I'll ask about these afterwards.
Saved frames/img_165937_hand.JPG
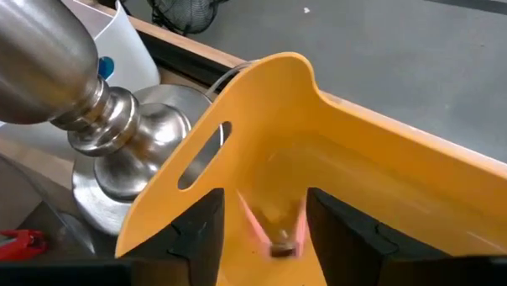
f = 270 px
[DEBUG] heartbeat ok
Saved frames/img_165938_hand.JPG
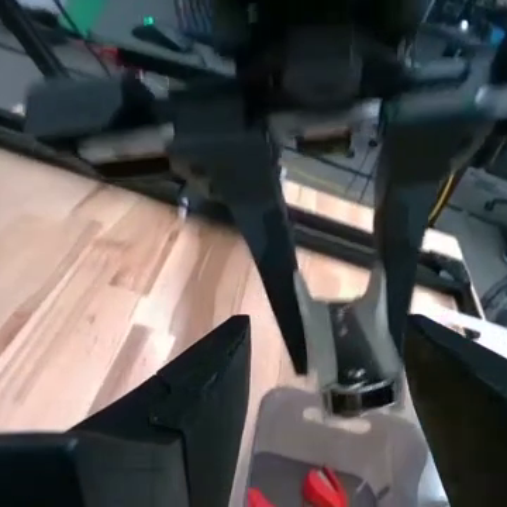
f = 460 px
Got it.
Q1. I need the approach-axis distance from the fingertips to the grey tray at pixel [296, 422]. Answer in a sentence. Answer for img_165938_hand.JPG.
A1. That'd be 207 mm.

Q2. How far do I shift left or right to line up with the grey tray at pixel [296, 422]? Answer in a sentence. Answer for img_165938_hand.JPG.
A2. It comes to 6 mm left.

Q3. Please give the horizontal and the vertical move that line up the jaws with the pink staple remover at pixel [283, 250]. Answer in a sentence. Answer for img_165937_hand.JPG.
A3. Go 15 mm right and 65 mm down.

